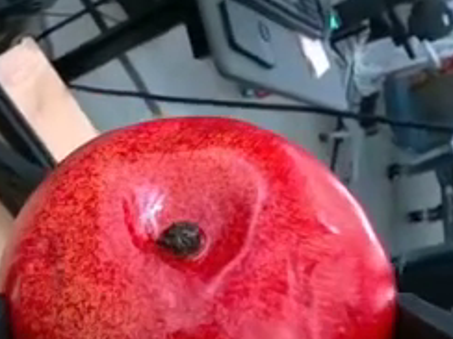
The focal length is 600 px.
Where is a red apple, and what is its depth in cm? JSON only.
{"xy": [199, 323], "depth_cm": 8.6}
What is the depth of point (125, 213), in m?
0.10
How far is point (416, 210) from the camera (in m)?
5.07
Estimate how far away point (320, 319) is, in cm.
8.8
